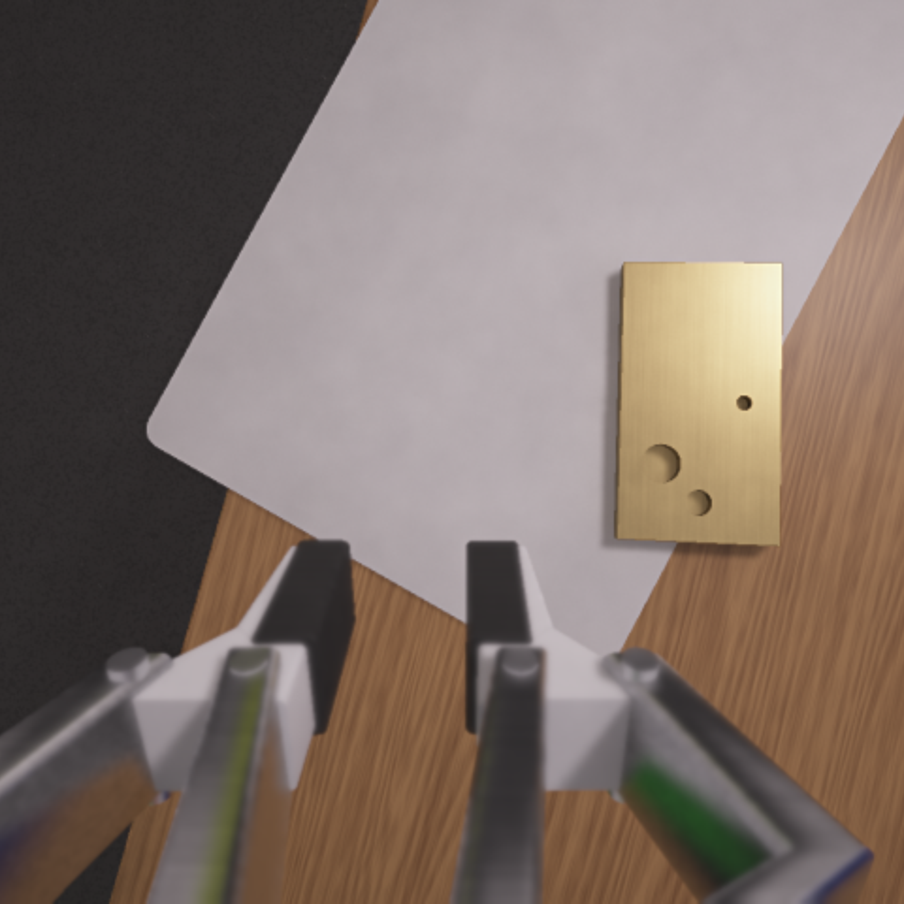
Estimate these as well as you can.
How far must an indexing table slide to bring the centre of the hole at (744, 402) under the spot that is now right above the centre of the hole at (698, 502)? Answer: 53 mm
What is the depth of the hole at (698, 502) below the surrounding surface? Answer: 7 mm
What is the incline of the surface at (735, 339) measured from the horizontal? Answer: 0 degrees
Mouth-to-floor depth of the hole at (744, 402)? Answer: 7 mm
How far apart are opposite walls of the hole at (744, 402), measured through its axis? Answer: 8 mm
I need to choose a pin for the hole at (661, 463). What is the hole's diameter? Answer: 19 mm
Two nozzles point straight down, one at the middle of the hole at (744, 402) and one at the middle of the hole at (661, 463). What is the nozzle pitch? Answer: 49 mm
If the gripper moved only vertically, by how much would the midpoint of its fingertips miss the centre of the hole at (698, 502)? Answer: 103 mm
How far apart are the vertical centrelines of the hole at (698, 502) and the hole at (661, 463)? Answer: 25 mm
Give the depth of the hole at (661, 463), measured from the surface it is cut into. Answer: 8 mm
